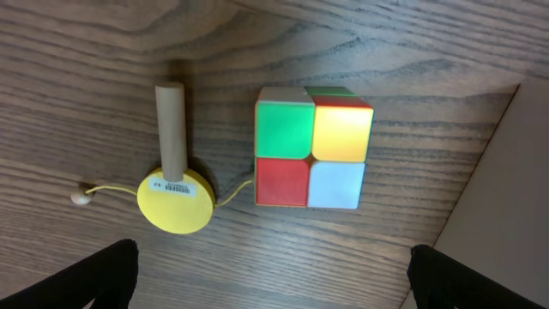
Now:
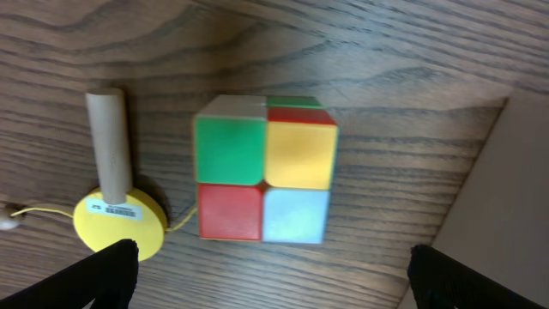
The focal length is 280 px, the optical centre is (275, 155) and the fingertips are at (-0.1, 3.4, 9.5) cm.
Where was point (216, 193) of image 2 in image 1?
[271, 166]
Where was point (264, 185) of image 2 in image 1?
[311, 159]
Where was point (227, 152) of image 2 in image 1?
[282, 131]
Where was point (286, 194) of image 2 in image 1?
[329, 166]
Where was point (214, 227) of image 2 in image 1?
[268, 194]
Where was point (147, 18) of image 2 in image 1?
[204, 22]
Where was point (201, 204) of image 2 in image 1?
[258, 175]
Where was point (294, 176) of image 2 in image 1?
[336, 151]
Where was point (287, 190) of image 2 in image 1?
[330, 163]
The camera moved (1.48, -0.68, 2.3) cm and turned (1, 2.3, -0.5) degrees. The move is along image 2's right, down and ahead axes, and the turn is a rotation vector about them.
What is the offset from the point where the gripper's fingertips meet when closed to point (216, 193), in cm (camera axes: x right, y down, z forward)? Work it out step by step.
Match in image 1: (271, 166)
Lens distortion: small
Without the rotation = (271, 166) rotated by (-1, -2.3, 0.5) degrees = (260, 171)
Shift in x = 260 - 216 = 44 px
Pixels from centre = 260 - 275 = -15 px
Depth = (focal length * move right - pixels from centre * move ahead) / shift = (280 * 1.48 - (-15) * 2.3) / 44 = (414.4 - (-34.5)) / 44 = 448.9 / 44 = 10.2 cm
Right of the camera = (x - centre x) * depth / focal length = (216 - 275) * 10.2 / 280 = -2.1 cm
Down from the camera = (y - centre y) * depth / focal length = (193 - 155) * 10.2 / 280 = 1.4 cm
From the fingertips = (right, down, depth) - fingertips = (-2.1, 1.4, 10.2) - (-0.1, 3.4, 9.5) = (-2.0, -2.0, 0.7) cm
Is that point where the fingertips would close? maybe
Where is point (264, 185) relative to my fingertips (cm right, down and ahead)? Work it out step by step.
Match in image 1: (311, 159)
Lens distortion: small
Without the rotation = (311, 159) rotated by (-1, -2.3, 0.5) degrees = (300, 164)
Shift in x = 300 - 264 = 36 px
Pixels from centre = 300 - 275 = 25 px
Depth = (focal length * move right - pixels from centre * move ahead) / shift = (280 * 1.48 - 25 * 2.3) / 36 = (414.4 - 57.5) / 36 = 356.9 / 36 = 9.9 cm
Right of the camera = (x - centre x) * depth / focal length = (264 - 275) * 9.9 / 280 = -0.4 cm
Down from the camera = (y - centre y) * depth / focal length = (185 - 155) * 9.9 / 280 = 1.1 cm
From the fingertips = (right, down, depth) - fingertips = (-0.4, 1.1, 9.9) - (-0.1, 3.4, 9.5) = (-0.3, -2.3, 0.4) cm
Is that point where the fingertips would close? no
